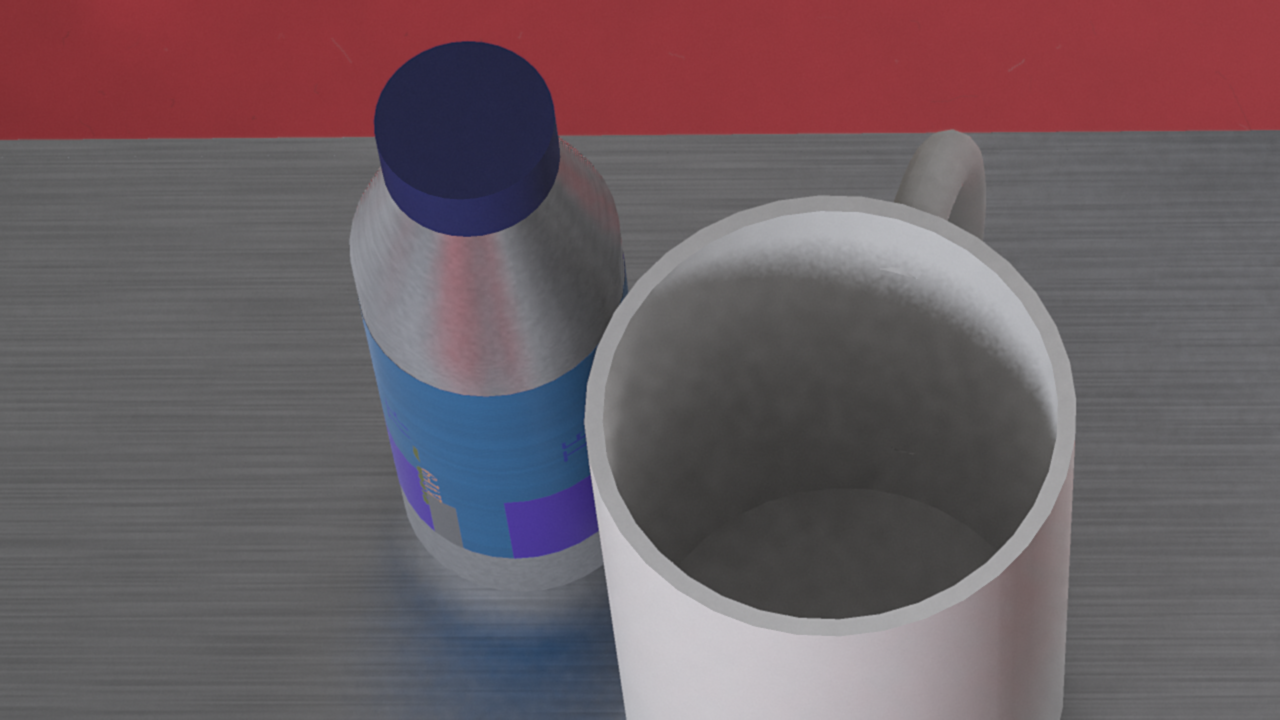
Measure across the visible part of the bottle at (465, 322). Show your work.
Actual size ≈ 4.6 cm
Edges: (368, 342), (627, 289)
Size in the image = √((627 - 368)² + (342 - 289)²) = 264 px
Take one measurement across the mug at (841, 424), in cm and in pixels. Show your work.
Actual size ≈ 8.1 cm
Edges: (585, 424), (1075, 424)
Size in the image = 1075 - 585 = 490 px
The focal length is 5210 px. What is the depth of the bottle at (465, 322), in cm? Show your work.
Depth = focal length · actual size / size in the image = 5210 · 4.6 / 264 = 90.8 cm
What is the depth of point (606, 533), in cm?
86.6
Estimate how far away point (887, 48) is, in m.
1.274
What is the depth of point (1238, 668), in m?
0.956
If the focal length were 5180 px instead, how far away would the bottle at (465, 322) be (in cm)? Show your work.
Depth = focal length · actual size / size in the image = 5180 · 4.6 / 264 = 90.3 cm
